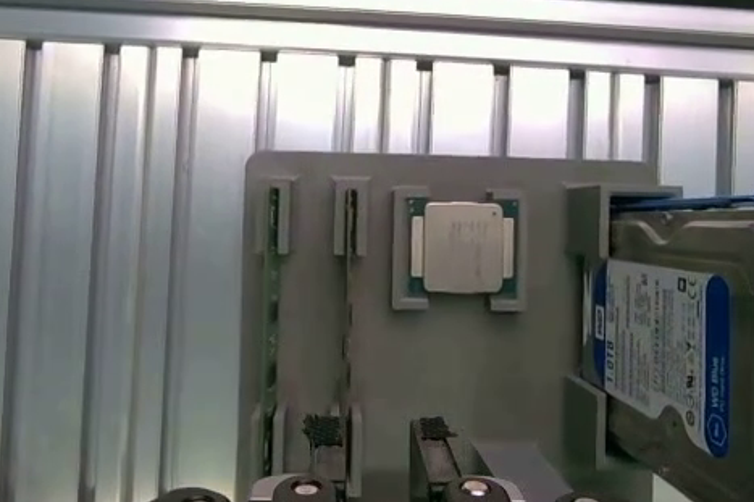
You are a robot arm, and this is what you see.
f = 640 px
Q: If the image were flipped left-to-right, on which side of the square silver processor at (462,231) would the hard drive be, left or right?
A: left
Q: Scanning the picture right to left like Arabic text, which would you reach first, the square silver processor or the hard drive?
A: the hard drive
